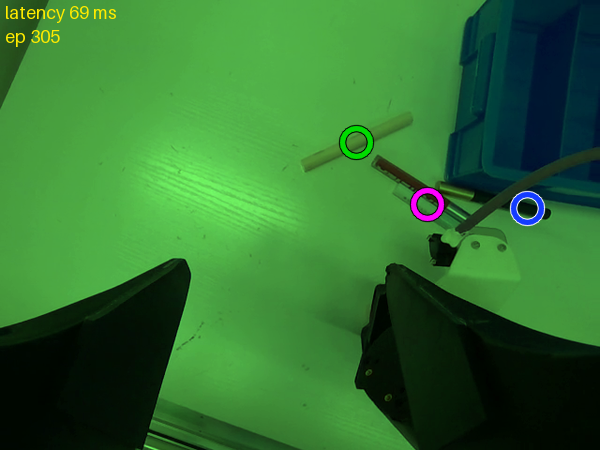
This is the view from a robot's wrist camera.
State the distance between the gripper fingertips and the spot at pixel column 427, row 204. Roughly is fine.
285 mm

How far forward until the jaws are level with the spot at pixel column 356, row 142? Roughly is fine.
239 mm

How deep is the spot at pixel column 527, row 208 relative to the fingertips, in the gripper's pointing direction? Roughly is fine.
190 mm

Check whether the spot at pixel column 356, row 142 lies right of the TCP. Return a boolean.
true

